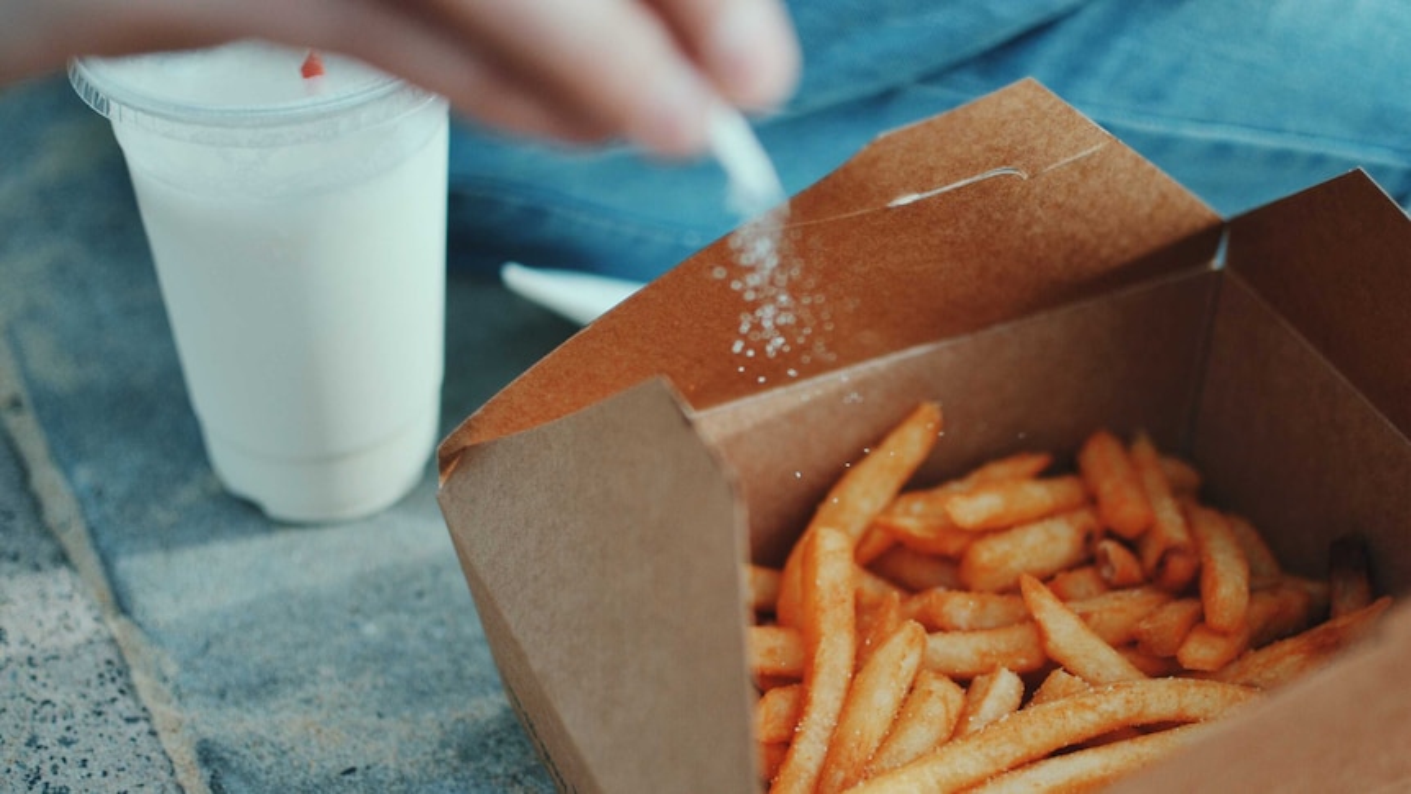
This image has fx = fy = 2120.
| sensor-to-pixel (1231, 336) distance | 57.1 cm |
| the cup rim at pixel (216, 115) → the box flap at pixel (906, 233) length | 17.3 cm |
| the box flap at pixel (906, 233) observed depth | 51.7 cm |
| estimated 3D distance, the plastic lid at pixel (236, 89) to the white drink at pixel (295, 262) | 4.7 cm |
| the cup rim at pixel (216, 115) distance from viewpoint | 52.7 cm |
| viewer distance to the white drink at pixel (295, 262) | 55.8 cm |
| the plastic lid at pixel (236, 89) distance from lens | 55.1 cm |
